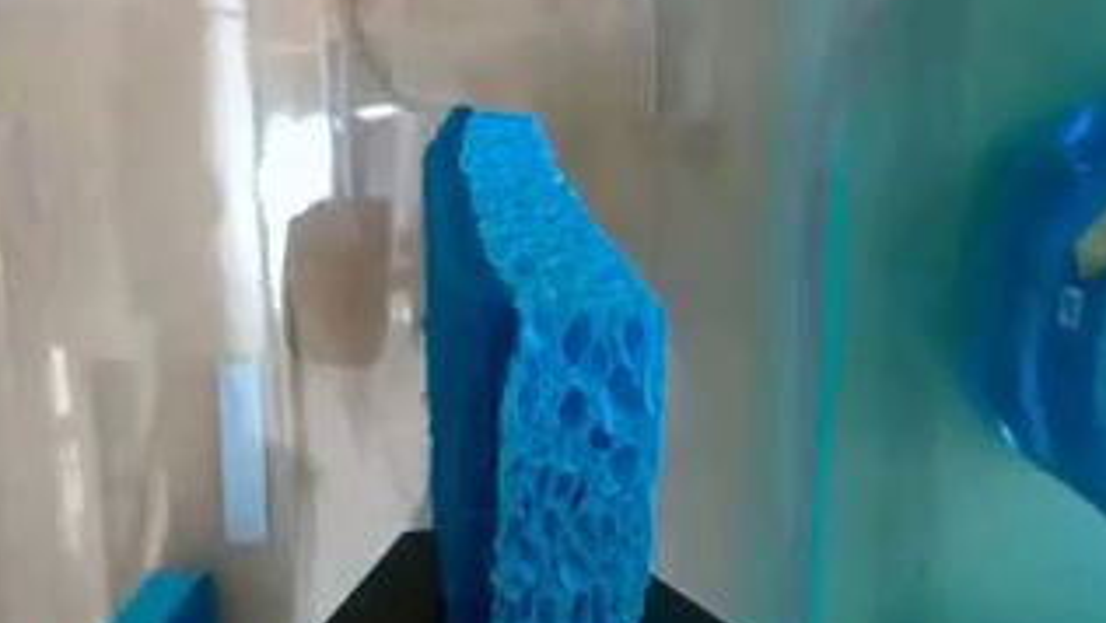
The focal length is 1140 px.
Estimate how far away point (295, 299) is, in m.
0.236
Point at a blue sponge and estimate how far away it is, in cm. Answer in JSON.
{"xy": [547, 334], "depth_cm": 7.4}
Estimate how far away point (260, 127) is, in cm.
22.9
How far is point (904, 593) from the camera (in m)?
0.239
